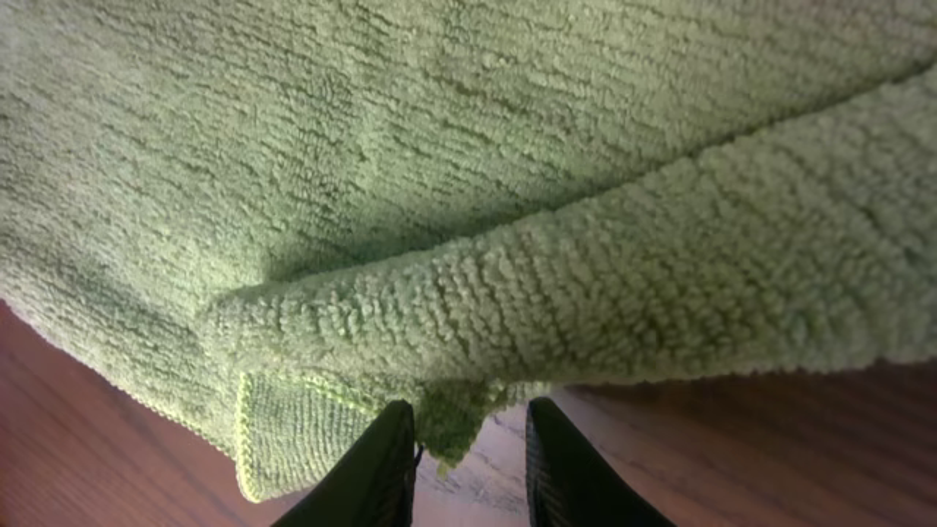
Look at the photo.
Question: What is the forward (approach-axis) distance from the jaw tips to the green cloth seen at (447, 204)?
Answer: about 3.0cm

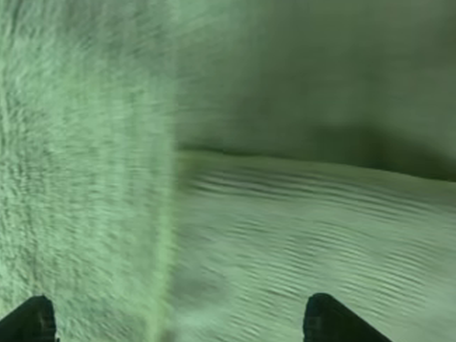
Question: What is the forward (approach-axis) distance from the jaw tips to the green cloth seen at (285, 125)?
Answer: about 8.8cm

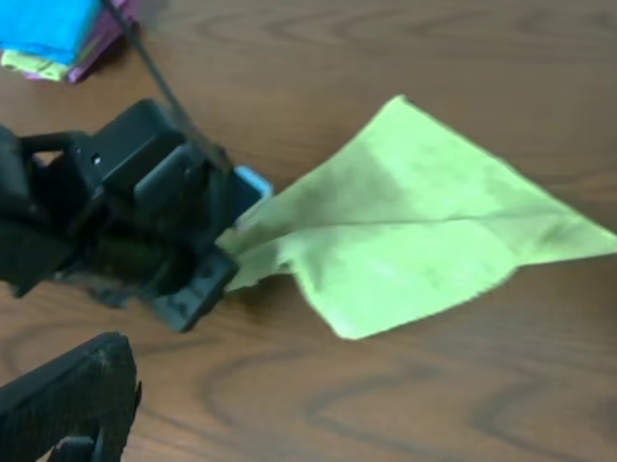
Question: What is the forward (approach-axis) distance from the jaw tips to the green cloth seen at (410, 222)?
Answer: about 38.2cm

